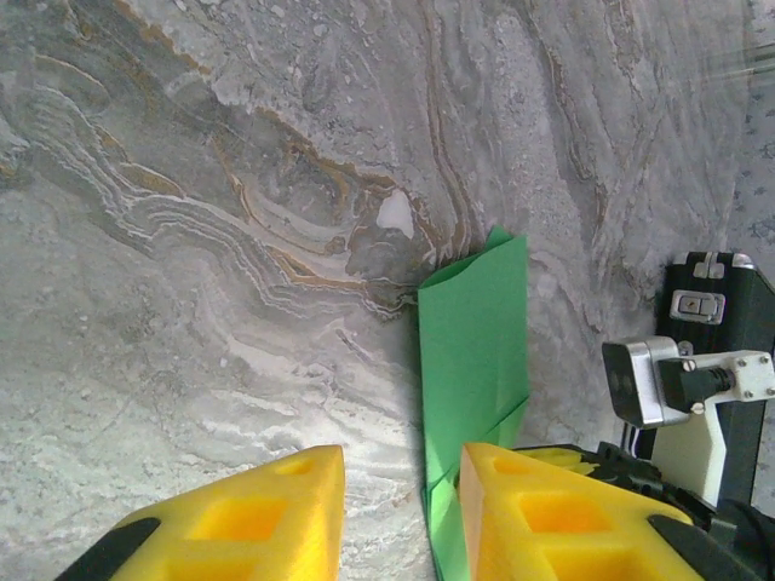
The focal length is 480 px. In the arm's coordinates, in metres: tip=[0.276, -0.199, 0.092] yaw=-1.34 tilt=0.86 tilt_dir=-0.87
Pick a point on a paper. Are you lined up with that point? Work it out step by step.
Paper: pixel (475, 338)
Going straight down, the gripper lands at: (218, 386)
Error right in the image: about 0.129 m
Error up in the image: about -0.002 m
Image right, in the arm's axes = (cos(yaw), sin(yaw)) = (cos(-1.34), sin(-1.34)) = (0.229, -0.973)
Image up, in the arm's axes = (-sin(yaw), cos(yaw)) = (0.973, 0.229)
Move = error right * image right + error up * image up = 0.129 * (0.229, -0.973) + (-0.002) * (0.973, 0.229) = (0.028, -0.126) m
Target = tip + move = (0.276, -0.199) + (0.028, -0.126) = (0.304, -0.325) m
Length of the move = sqrt(0.028^2 + (-0.126)^2) = 0.129 m
Lined up (within 0.02 m)? 0.129 >= 0.02, so no
